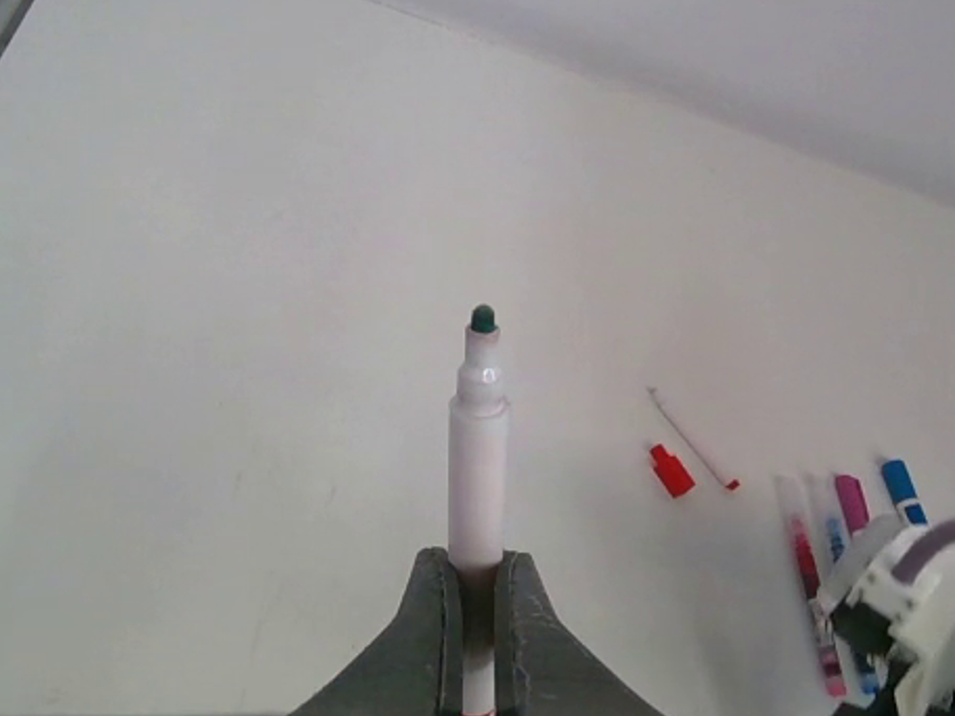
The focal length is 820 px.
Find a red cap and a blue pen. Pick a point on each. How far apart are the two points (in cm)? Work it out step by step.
Red cap: pixel (671, 470), depth ≈ 50.6 cm
Blue pen: pixel (897, 480), depth ≈ 56.7 cm
Difference in the image plane ≈ 17.3 cm
Depth difference = 56.7 − 50.6 = 6.1 cm
Straight-line distance = √(difference in the image plane² + depth difference²) = √(17.3² + 6.1²) = 18.3 cm
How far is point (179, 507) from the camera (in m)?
0.407
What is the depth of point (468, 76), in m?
0.638
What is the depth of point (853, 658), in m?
0.494
